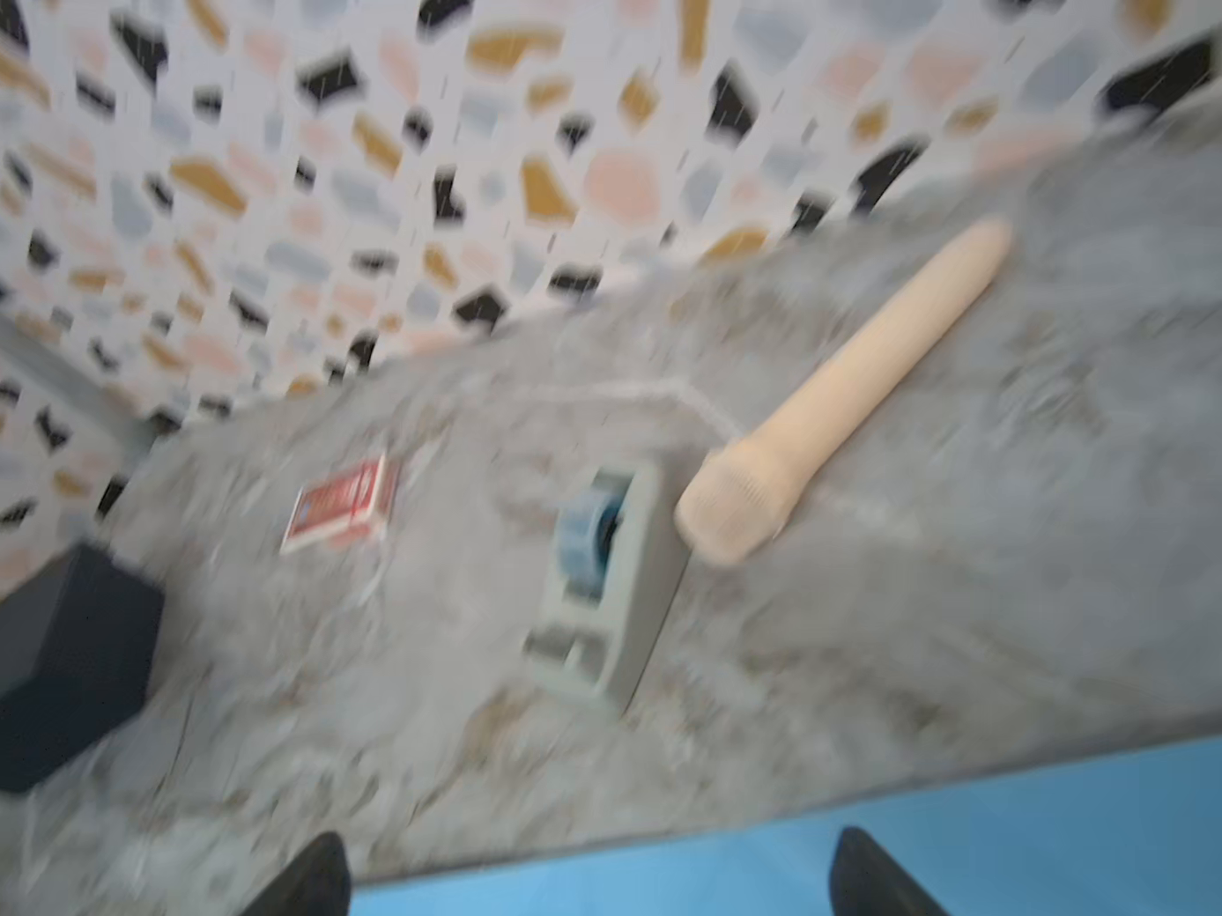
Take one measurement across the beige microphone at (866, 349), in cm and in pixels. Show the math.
True span ≈ 23.0 cm
Edge pixels: (695, 551), (972, 226)
Span in the image = √((972 - 695)² + (551 - 226)²) = 427 px
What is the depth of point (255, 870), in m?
0.326
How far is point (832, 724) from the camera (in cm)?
24.4
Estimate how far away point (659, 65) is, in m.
0.396
